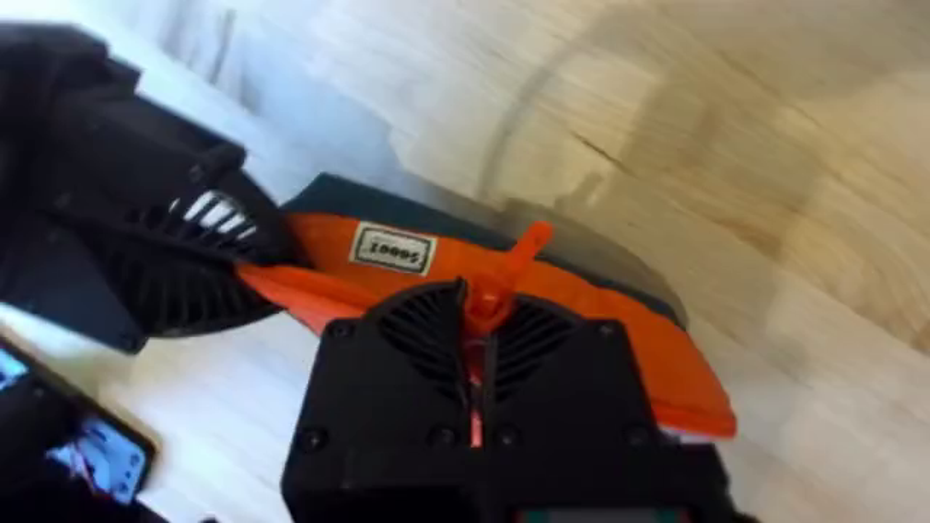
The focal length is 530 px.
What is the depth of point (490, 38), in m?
0.27
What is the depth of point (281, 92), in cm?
30.6
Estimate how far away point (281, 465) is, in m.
0.40
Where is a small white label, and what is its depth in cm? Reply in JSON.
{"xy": [395, 249], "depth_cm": 25.4}
